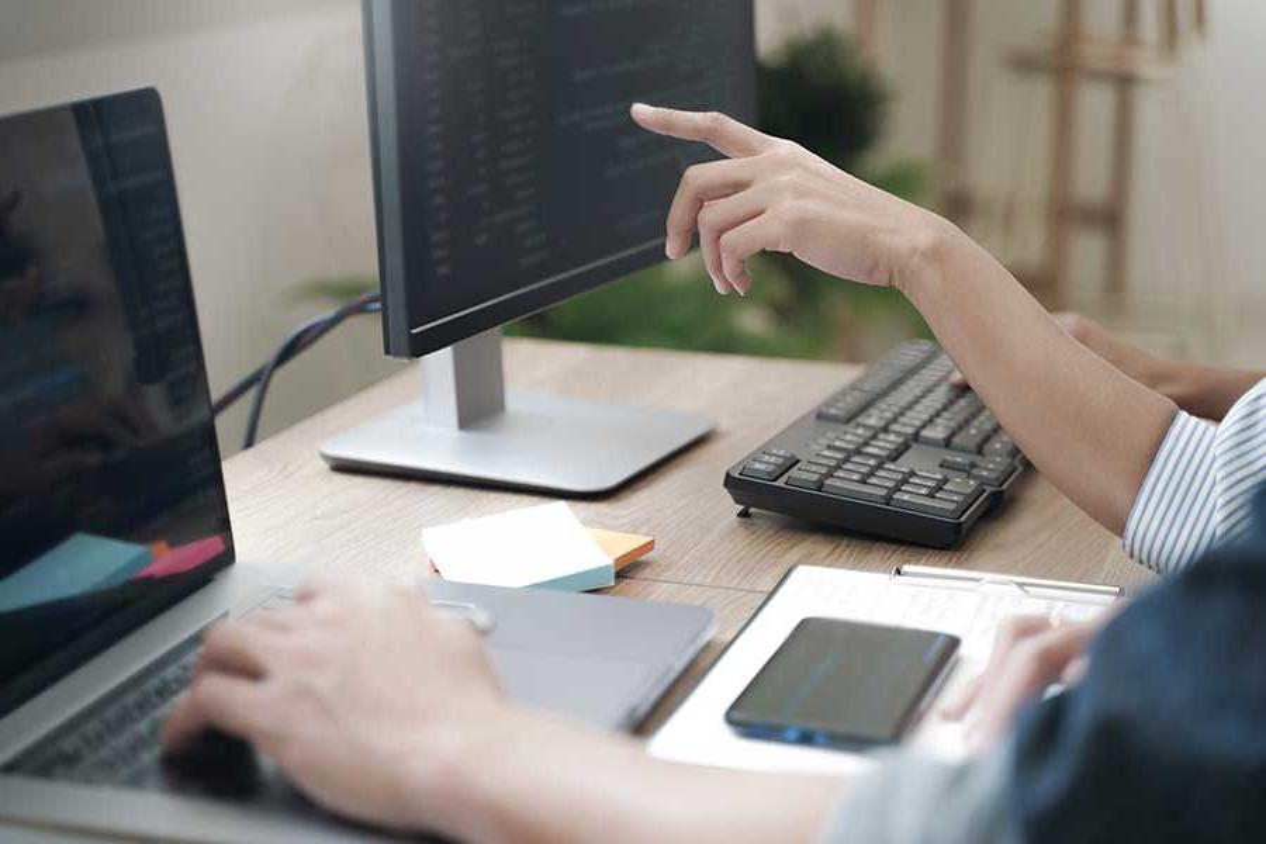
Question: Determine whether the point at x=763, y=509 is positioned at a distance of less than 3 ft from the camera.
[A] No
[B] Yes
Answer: A

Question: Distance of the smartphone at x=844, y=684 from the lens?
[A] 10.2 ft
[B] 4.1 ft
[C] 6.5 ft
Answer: B

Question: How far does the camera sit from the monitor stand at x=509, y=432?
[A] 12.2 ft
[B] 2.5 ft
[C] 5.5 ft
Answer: C

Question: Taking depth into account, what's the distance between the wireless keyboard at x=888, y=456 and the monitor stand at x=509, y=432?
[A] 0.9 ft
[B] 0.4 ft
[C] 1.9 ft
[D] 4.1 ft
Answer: A

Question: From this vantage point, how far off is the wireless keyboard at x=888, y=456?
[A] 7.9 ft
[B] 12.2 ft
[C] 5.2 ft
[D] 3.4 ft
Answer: C

